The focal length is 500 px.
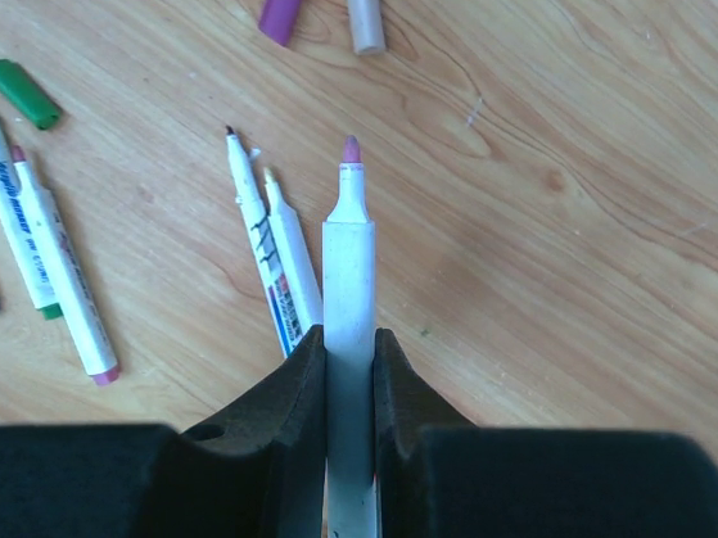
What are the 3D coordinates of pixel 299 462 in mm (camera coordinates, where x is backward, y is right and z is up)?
(-79, -9, -31)

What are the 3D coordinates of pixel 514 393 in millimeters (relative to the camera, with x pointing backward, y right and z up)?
(-236, 75, -60)

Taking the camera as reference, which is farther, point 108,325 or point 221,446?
point 108,325

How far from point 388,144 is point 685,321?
0.160m

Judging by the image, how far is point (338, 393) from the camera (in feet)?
0.398

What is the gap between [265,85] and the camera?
0.712 feet

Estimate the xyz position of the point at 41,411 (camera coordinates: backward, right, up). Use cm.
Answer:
(-25.2, -15.9, -7.1)

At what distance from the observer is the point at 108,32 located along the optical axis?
217 mm

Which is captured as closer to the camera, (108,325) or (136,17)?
(136,17)

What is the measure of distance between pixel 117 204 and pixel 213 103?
2.53 inches

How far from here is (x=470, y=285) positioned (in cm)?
22.8

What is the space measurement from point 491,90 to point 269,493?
7.75 inches

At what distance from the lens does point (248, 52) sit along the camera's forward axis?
215 millimetres

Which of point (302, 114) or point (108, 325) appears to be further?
point (108, 325)

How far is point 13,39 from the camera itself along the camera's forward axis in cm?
22.0

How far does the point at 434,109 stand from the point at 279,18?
7.3cm

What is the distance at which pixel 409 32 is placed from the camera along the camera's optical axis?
210 millimetres

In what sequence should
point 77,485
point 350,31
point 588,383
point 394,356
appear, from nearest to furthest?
point 77,485 → point 394,356 → point 350,31 → point 588,383

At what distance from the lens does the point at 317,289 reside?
228 millimetres

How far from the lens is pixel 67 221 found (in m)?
0.233

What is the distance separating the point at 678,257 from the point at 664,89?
2.91 inches

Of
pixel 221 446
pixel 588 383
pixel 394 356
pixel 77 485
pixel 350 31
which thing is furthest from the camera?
pixel 588 383

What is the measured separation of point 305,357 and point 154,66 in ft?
0.545
